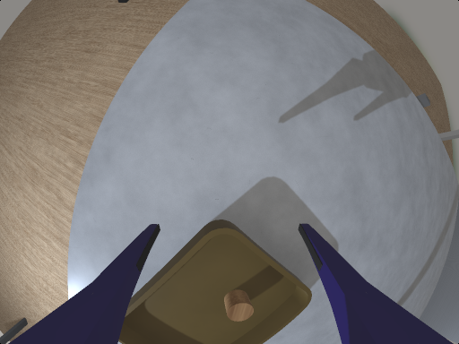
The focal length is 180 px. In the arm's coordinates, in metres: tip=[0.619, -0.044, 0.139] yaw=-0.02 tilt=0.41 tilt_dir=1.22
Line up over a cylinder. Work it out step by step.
Cylinder: pixel (238, 305)
Spot straight below the gripper: (218, 209)
Offset right in the image ≈ 0.016 m
Offset up in the image ≈ -0.107 m
Image right, in the arm's axes = (cos(yaw), sin(yaw)) = (cos(-0.02), sin(-0.02)) = (1.000, -0.020)
Image up, in the arm's axes = (-sin(yaw), cos(yaw)) = (0.020, 1.000)
Move = offset right * image right + offset up * image up = 0.016 * (1.000, -0.020) + (-0.107) * (0.020, 1.000) = (0.014, -0.107) m
Goal = tip + move = (0.619, -0.044) + (0.014, -0.107) = (0.633, -0.151) m
Distance to move = sqrt(0.014^2 + (-0.107)^2) = 0.108 m
Lined up before the move (within 0.02 m)? 0.108 >= 0.02, so no
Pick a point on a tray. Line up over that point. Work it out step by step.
Tray: pixel (206, 289)
Spot straight below the gripper: (218, 209)
Offset right in the image ≈ -0.017 m
Offset up in the image ≈ -0.100 m
Image right, in the arm's axes = (cos(yaw), sin(yaw)) = (cos(-0.02), sin(-0.02)) = (1.000, -0.020)
Image up, in the arm's axes = (-sin(yaw), cos(yaw)) = (0.020, 1.000)
Move = offset right * image right + offset up * image up = -0.017 * (1.000, -0.020) + (-0.100) * (0.020, 1.000) = (-0.019, -0.100) m
Goal = tip + move = (0.619, -0.044) + (-0.019, -0.100) = (0.600, -0.144) m
Distance to move = sqrt((-0.019)^2 + (-0.100)^2) = 0.102 m
Lined up before the move (within 0.02 m)? 0.102 >= 0.02, so no
